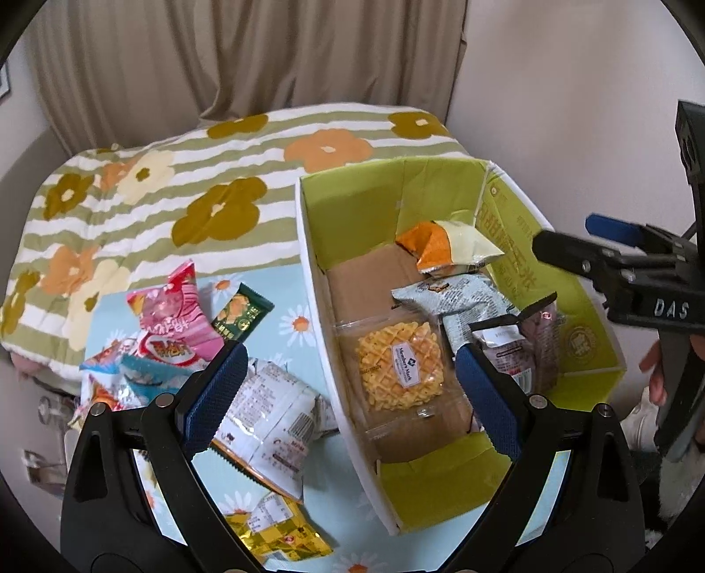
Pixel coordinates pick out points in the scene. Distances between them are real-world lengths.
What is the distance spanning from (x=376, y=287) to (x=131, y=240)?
0.75 meters

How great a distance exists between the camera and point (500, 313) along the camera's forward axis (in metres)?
0.24

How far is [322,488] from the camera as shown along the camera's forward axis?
205mm

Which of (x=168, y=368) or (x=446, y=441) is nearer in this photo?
(x=168, y=368)

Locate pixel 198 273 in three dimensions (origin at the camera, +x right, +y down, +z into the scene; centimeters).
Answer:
(-34.9, 0.8, 54.3)

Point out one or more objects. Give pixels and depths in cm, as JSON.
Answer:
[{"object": "daisy-print cloth", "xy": [282, 273], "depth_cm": 35.5}]

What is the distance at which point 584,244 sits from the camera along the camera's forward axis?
0.10m

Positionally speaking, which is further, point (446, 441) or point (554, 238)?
point (446, 441)

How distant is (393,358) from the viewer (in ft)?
0.78

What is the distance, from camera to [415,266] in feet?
1.16

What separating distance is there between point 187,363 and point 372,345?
16.9 cm

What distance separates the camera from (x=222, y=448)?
0.16 m

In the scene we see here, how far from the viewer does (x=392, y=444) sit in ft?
0.73

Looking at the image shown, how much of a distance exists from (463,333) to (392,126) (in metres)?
0.95

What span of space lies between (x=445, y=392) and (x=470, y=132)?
1.18 metres

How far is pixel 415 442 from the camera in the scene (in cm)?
22.2

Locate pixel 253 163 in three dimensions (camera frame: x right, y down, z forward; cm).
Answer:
(-32.8, -35.0, 80.4)

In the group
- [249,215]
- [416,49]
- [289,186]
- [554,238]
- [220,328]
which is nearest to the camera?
[554,238]
